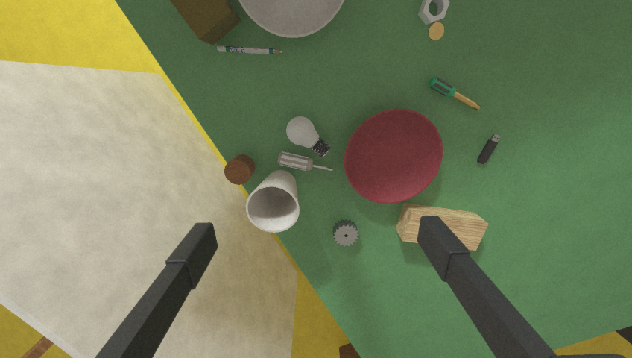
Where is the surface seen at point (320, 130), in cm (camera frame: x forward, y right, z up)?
(41.0, 0.8, 8.3)

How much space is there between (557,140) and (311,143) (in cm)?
43.0

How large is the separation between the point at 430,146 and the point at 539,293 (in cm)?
46.9

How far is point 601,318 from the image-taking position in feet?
1.893

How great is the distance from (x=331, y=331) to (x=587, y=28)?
1757 mm

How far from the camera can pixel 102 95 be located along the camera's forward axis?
2.296 ft

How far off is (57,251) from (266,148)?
43.6 cm

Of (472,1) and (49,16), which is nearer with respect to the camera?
(472,1)

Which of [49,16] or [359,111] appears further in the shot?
[49,16]

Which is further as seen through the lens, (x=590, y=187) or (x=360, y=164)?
(x=590, y=187)

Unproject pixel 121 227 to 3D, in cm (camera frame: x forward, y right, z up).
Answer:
(57.5, -46.5, -11.6)

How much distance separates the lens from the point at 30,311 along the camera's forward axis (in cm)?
38.2

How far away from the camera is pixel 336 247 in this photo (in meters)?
0.496

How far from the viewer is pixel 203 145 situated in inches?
42.80

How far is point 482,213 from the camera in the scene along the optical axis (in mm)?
471

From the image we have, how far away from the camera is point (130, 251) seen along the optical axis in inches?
22.41

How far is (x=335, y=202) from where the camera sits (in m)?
0.459
